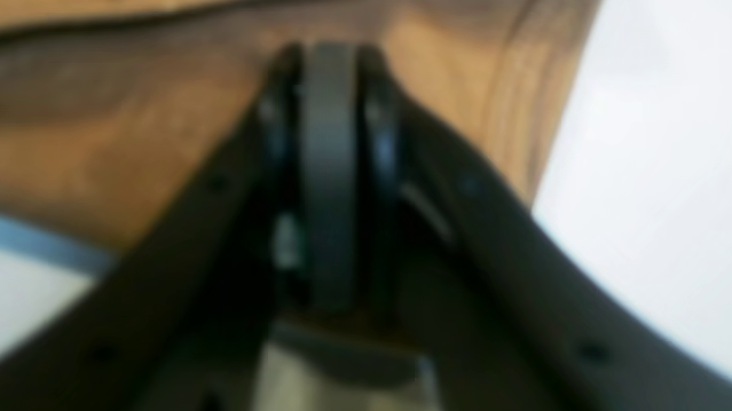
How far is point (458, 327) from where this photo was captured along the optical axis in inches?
3.09

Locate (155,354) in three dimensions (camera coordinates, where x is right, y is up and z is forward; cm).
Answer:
(-1.9, -1.3, 5.8)

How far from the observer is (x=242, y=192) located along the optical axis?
8.2 centimetres

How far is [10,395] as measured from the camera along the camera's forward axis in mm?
53

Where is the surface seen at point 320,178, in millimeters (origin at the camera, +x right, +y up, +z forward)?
(-7, 4, 93)

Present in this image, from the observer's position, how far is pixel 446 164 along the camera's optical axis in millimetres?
85

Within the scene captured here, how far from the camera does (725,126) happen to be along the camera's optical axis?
147 mm

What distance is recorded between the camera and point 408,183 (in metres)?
0.089

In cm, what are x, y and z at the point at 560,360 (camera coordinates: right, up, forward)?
(1.7, -1.3, 5.8)

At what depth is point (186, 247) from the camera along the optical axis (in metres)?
0.072

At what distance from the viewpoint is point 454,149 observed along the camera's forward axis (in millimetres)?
88

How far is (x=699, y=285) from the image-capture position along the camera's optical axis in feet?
0.473
